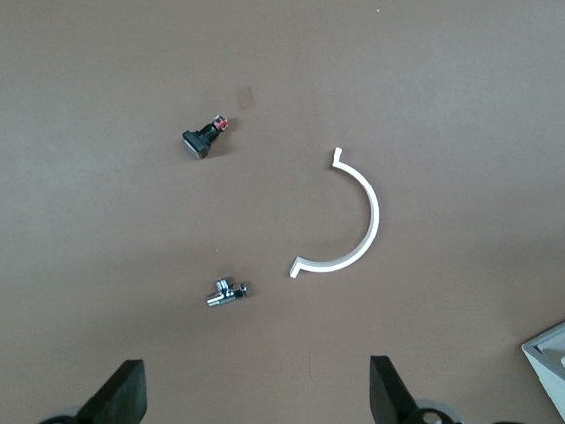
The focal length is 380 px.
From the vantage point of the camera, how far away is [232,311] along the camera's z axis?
0.579 meters

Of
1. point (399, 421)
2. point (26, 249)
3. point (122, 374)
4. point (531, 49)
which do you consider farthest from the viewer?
point (26, 249)

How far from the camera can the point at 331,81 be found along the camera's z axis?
53.6 centimetres

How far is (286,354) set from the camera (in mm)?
583

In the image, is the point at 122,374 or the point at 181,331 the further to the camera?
the point at 181,331

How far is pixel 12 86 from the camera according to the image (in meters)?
0.557

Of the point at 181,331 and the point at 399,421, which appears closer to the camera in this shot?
the point at 399,421

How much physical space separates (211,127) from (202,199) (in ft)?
0.351

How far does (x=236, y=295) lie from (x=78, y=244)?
10.06 inches

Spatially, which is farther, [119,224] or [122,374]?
[119,224]

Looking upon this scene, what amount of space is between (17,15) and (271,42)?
364 millimetres

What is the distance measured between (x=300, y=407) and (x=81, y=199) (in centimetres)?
46.7

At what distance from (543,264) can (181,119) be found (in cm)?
56.8

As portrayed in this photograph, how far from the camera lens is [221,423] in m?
0.601

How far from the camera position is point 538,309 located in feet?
1.826

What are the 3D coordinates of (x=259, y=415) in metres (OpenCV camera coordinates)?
(-0.037, 0.326, 0.596)

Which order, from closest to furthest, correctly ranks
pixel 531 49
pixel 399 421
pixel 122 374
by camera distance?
pixel 399 421 < pixel 122 374 < pixel 531 49

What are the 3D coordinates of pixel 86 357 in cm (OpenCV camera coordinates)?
(-31.3, 23.3, 59.7)

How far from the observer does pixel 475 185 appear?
0.542 metres

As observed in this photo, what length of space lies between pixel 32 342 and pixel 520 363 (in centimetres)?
76.4

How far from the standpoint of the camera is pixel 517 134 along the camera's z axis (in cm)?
53.2

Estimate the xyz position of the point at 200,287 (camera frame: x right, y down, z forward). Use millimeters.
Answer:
(-125, 115, 577)

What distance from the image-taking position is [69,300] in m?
0.589
